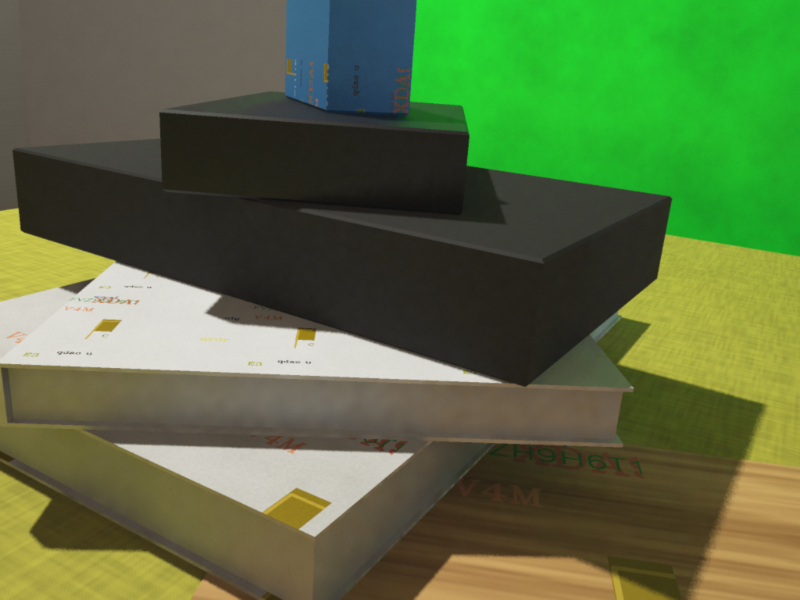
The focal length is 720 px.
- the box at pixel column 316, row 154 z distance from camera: 19.2 cm
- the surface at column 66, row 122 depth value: 356.8 cm
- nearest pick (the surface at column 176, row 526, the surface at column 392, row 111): the surface at column 176, row 526
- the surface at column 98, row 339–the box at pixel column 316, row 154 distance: 7.2 cm
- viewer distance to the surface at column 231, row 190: 19.6 cm
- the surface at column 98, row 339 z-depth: 17.6 cm
